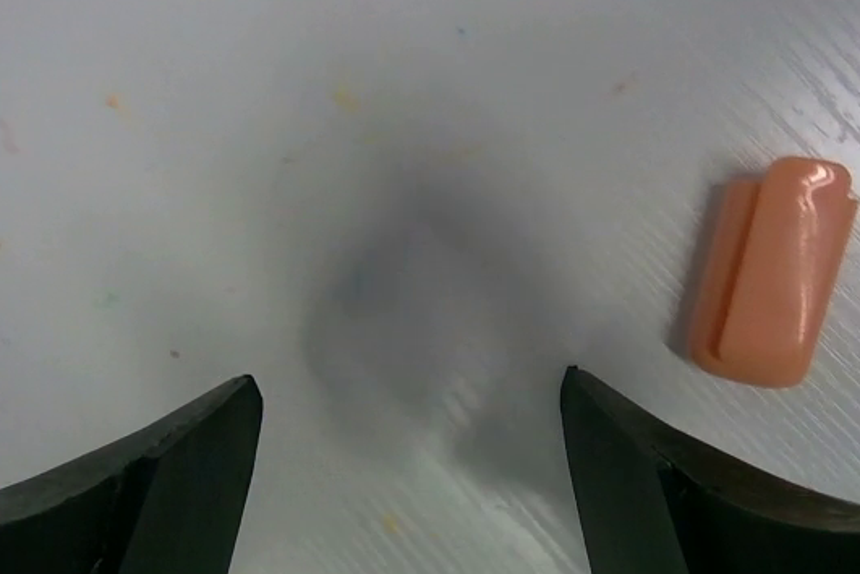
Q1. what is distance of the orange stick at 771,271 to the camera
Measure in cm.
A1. 12.4 cm.

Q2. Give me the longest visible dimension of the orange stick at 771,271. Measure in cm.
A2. 4.6 cm.

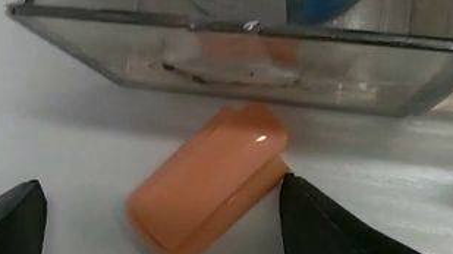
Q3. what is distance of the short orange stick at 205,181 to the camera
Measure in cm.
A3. 13.6 cm.

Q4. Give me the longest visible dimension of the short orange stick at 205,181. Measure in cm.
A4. 4.3 cm.

